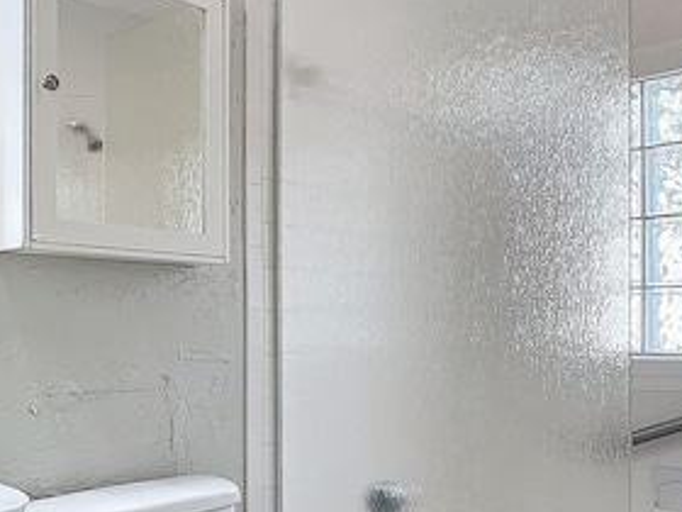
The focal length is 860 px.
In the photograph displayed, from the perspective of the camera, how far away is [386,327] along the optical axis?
1812mm

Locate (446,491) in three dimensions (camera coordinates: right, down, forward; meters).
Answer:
(0.21, 0.47, 1.67)

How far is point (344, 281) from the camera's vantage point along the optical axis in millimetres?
1920

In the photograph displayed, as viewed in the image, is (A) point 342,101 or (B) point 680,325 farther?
(B) point 680,325

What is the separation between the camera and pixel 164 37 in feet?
6.05

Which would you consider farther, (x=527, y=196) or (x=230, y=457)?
(x=230, y=457)

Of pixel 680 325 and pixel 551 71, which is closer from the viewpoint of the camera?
pixel 551 71

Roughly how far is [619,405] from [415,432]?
1.60ft

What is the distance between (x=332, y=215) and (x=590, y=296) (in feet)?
2.32

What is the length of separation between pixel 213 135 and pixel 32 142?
0.41m

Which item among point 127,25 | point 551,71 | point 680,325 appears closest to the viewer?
point 551,71

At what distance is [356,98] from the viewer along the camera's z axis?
1.91 m

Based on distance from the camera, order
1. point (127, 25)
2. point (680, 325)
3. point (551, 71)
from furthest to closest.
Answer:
point (680, 325) → point (127, 25) → point (551, 71)

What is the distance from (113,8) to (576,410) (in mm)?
1166

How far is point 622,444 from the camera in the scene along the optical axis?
1.38 meters

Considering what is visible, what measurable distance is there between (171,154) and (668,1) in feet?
4.76

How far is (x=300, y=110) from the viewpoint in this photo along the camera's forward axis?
2057 millimetres

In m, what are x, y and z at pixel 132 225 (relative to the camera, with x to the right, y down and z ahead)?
(-0.40, -0.05, 1.73)

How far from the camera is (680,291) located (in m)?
2.36

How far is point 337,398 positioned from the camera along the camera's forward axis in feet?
6.30

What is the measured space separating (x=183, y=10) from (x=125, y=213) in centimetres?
45

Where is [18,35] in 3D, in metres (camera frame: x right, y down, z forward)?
(-0.56, -0.38, 1.60)

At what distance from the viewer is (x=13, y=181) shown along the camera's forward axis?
1577mm
